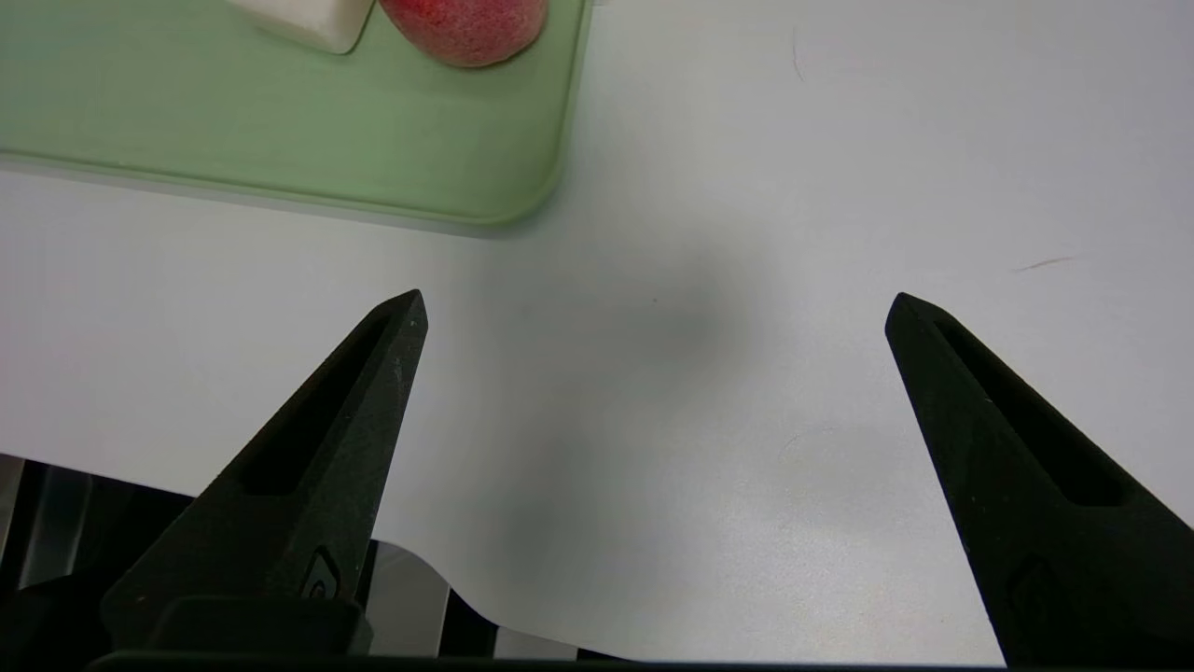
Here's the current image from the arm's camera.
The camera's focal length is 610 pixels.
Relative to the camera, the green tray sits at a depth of 29.1 centimetres.
